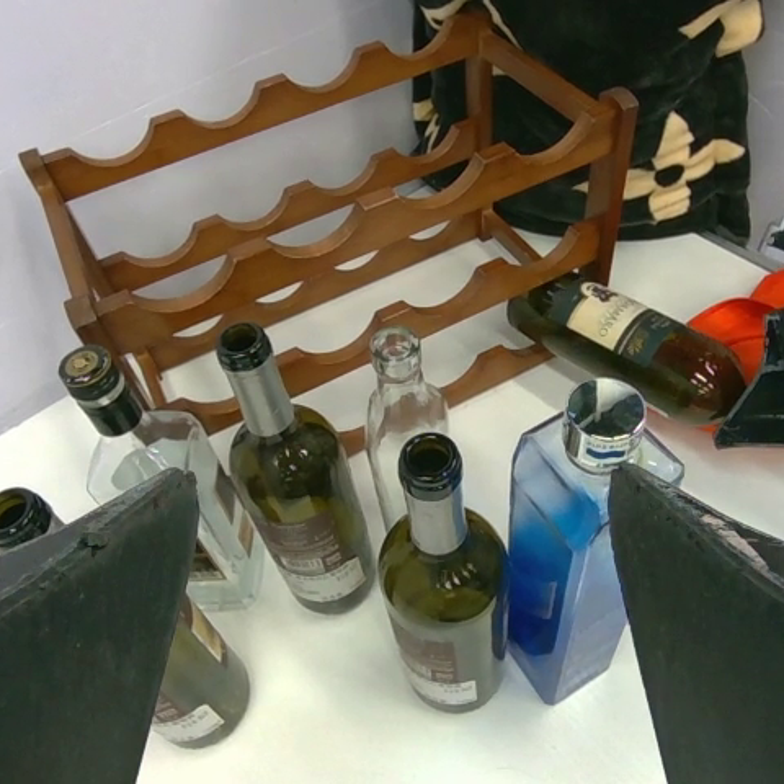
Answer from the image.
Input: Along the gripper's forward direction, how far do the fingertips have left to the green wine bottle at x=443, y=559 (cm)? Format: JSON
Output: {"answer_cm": 9}
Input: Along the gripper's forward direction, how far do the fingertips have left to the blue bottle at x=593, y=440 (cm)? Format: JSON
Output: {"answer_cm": 9}
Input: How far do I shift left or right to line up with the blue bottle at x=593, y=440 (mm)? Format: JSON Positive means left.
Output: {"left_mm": -80}
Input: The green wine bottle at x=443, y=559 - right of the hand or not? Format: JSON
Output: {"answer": true}
